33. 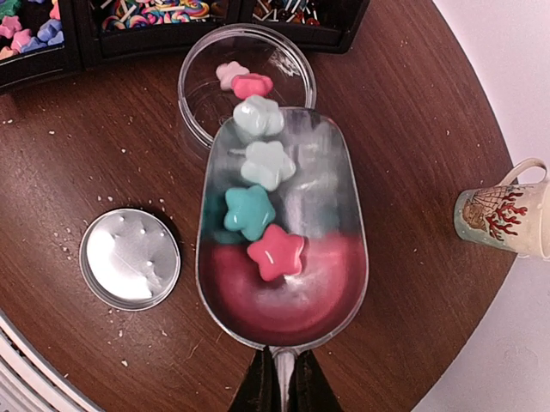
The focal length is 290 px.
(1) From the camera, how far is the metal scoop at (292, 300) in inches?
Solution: roughly 3.9 inches
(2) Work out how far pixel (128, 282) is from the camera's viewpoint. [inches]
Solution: roughly 8.7 inches
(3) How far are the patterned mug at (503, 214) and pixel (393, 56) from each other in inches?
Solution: roughly 9.4 inches
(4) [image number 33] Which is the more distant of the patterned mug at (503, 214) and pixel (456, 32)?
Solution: pixel (456, 32)
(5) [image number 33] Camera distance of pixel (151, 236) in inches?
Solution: roughly 8.9 inches
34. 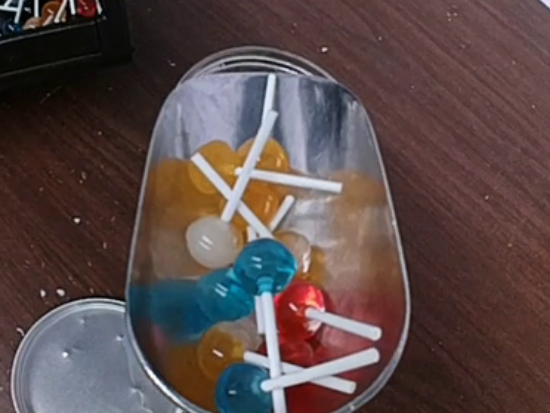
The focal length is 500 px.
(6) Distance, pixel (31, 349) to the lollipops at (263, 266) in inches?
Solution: roughly 6.8 inches
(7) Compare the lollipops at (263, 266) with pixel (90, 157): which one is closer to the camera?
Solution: the lollipops at (263, 266)
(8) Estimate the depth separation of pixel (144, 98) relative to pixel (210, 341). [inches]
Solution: roughly 7.8 inches
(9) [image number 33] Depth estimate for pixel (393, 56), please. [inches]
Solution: roughly 12.6 inches
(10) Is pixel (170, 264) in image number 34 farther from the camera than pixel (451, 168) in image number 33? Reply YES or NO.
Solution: NO
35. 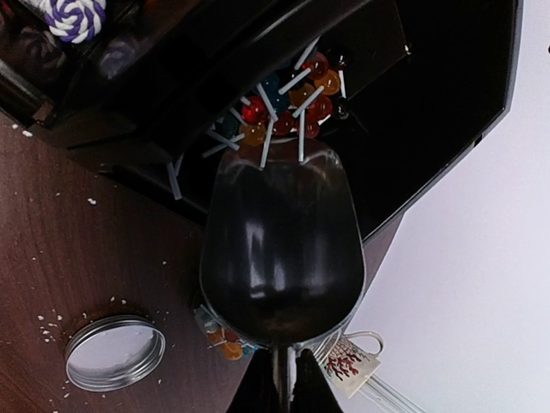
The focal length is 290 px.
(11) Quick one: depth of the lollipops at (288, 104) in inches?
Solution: roughly 5.5 inches
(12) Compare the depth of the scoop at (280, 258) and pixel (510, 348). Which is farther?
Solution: pixel (510, 348)
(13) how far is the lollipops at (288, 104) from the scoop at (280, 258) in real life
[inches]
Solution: roughly 3.0 inches
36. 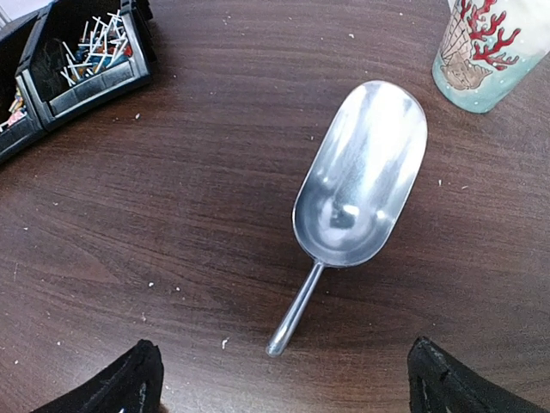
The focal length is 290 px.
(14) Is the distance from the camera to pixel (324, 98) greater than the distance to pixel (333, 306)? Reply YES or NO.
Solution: YES
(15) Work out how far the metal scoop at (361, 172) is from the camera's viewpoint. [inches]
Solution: roughly 6.6 inches
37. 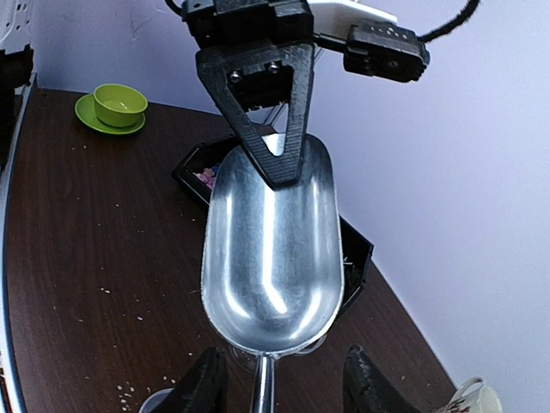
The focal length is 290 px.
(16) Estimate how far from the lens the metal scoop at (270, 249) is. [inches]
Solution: roughly 5.6 inches
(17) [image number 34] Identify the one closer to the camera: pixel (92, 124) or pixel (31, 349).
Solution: pixel (31, 349)
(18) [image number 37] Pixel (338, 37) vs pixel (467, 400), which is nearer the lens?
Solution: pixel (338, 37)
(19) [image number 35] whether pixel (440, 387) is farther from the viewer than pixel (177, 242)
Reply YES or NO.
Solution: YES
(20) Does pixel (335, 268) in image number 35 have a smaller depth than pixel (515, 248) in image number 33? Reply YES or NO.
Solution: YES
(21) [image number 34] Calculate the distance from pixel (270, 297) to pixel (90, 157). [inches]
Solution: roughly 8.1 inches
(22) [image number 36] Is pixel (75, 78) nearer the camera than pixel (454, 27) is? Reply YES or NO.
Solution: NO
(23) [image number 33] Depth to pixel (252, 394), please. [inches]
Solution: roughly 2.5 inches
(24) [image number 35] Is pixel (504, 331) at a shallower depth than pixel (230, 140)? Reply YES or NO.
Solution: NO
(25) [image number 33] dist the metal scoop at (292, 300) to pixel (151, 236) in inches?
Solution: roughly 6.7 inches
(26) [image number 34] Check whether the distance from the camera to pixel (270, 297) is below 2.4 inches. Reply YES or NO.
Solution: NO
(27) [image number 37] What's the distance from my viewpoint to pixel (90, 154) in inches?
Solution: roughly 16.5 inches
